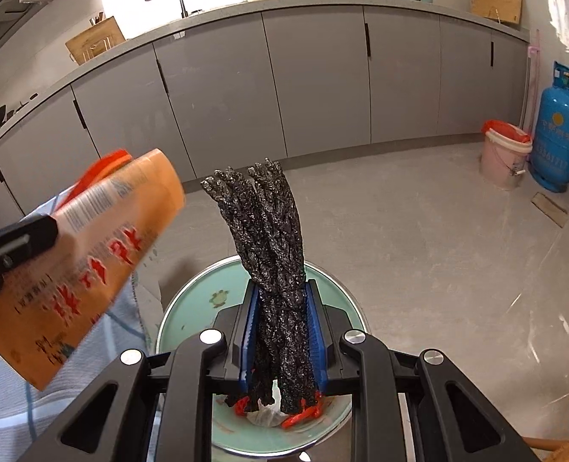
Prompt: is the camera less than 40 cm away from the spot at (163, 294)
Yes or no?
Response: No

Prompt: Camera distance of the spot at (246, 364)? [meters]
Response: I'd say 0.068 m.

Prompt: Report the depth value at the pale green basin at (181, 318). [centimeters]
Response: I'd estimate 27.7 cm.

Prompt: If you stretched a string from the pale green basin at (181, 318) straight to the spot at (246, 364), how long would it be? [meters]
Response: Approximately 0.244 m.

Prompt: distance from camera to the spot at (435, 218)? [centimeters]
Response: The depth is 85.6 cm.

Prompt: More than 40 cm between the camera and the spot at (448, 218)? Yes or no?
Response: Yes

